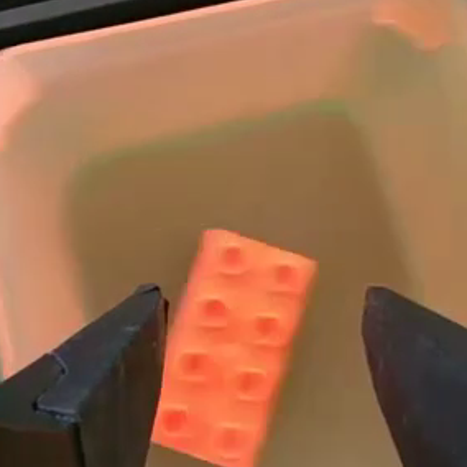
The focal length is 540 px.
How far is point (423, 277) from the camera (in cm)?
18.6
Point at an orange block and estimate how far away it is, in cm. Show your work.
Position in the image: (240, 308)
Edge pixels: (195, 456), (261, 244)
Apparent span = sqrt((261 - 195)^2 + (456 - 244)^2) = 222 px
Real span ≈ 6.6 cm
Distance from the camera = focal length * real span / apparent span = 540 * 6.6 / 222 = 16.1 cm
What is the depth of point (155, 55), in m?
0.15
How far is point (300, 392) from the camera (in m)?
0.18
